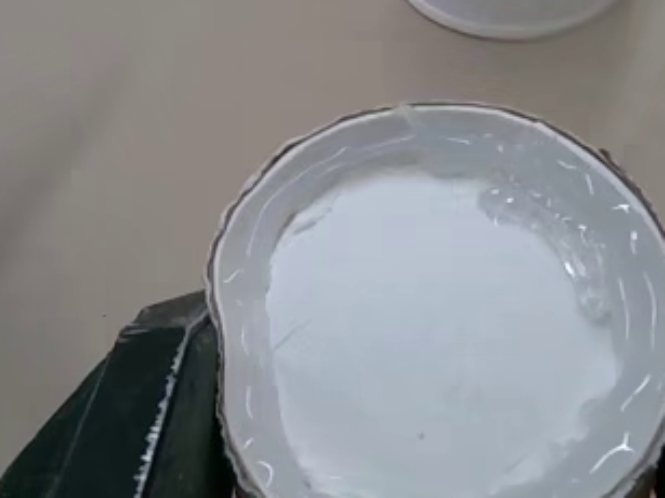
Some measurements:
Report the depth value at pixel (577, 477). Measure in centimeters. Close to 7.6 cm.
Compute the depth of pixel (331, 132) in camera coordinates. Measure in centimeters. About 10.1 cm from the camera.
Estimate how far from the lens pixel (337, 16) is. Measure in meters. Estimated at 0.244 m.
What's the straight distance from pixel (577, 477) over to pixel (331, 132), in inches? About 1.9 in apart.
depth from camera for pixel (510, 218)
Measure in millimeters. 96 mm.
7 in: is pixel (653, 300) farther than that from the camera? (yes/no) No
